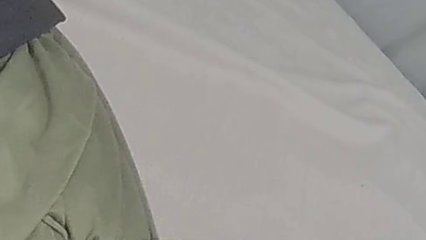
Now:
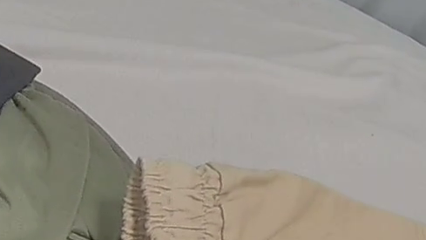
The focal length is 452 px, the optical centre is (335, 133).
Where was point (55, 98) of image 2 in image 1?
[72, 56]
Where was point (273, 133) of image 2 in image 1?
[270, 156]
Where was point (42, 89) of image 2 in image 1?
[61, 42]
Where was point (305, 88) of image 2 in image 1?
[312, 117]
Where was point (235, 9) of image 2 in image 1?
[269, 13]
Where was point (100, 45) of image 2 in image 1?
[130, 9]
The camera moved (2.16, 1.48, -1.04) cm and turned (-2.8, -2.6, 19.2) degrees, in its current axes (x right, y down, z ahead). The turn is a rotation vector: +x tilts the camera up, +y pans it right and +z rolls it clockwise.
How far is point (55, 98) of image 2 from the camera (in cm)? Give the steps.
Same point in image 1: (72, 56)
Lens distortion: too large to triangulate
Depth ≈ 22.4 cm
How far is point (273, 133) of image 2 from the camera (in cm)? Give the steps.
Same point in image 1: (270, 156)
Lens distortion: small
With the camera's turn undone = (270, 156) rotated by (2.8, 2.6, -19.2) degrees = (298, 151)
Shift in x = 298 - 273 = 25 px
Pixels from centre = 298 - 335 = -37 px
Depth = (focal length · move right - pixels from centre · move ahead) / shift = (452 · 2.16 - (-37) · (-1.04)) / 25 = (976.32 - 38.48) / 25 = 937.84 / 25 = 37.5 cm
